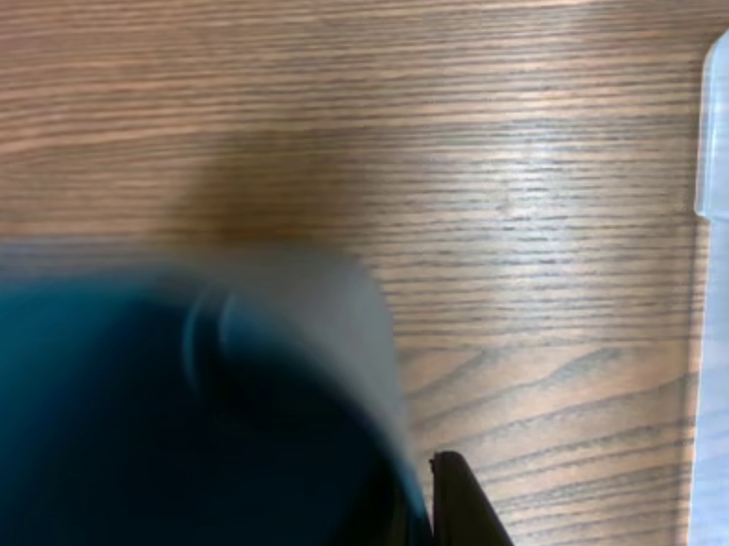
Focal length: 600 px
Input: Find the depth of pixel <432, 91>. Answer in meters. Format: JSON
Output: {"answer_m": 0.233}
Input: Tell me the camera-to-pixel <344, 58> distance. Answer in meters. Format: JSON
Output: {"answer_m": 0.236}
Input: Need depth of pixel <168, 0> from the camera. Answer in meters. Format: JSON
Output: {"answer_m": 0.242}
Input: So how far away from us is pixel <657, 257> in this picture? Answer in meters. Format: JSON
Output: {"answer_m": 0.229}
